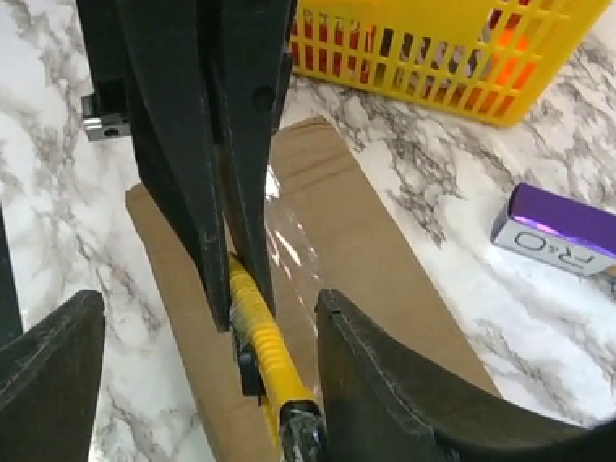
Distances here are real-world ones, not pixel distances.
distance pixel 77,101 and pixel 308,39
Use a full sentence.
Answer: The vector from pixel 77,101 to pixel 308,39 has a length of 25.7 cm.
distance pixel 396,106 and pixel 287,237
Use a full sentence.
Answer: The vector from pixel 396,106 to pixel 287,237 has a length of 32.1 cm.
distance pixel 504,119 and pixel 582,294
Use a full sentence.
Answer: The vector from pixel 504,119 to pixel 582,294 has a length of 17.7 cm.
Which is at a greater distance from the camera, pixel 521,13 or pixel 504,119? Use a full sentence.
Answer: Of pixel 521,13 and pixel 504,119, the one with the larger depth is pixel 504,119.
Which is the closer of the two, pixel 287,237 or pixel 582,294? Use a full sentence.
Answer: Comparing pixel 287,237 with pixel 582,294, the nearer to the camera is pixel 287,237.
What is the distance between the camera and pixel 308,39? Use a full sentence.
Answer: The camera's distance to pixel 308,39 comes out to 61.0 cm.
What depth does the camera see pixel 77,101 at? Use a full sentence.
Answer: The depth of pixel 77,101 is 66.0 cm.
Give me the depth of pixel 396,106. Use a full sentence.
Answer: Measured from the camera, pixel 396,106 is 66.1 cm away.
